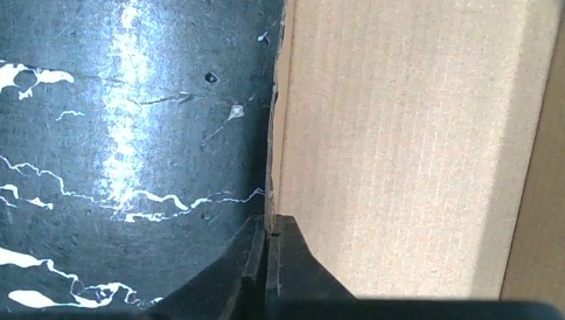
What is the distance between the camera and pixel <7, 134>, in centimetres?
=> Approximately 16.6cm.
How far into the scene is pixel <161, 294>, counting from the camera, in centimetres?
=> Approximately 18.4cm.
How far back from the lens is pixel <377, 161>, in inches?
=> Approximately 6.8in.
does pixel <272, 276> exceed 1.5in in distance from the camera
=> Yes.
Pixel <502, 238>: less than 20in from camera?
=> Yes.
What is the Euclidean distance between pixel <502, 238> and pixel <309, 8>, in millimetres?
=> Approximately 106mm.
